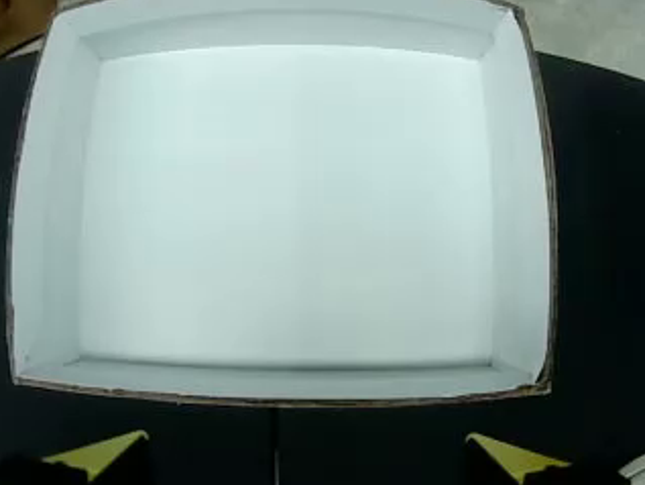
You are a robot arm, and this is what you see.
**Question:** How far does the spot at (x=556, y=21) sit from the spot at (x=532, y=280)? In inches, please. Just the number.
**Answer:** 56.1

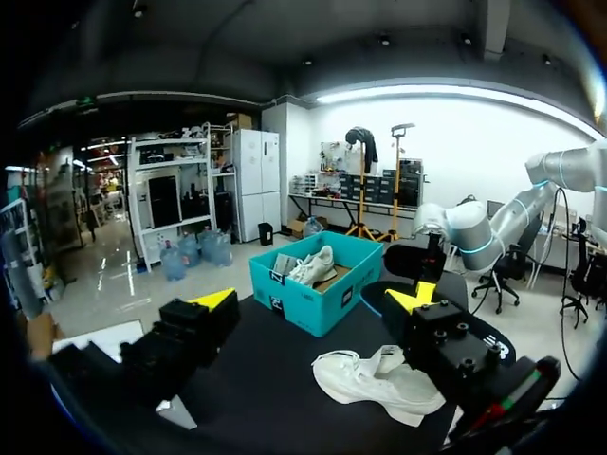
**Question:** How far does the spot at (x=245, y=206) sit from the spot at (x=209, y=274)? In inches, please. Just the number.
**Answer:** 53.8

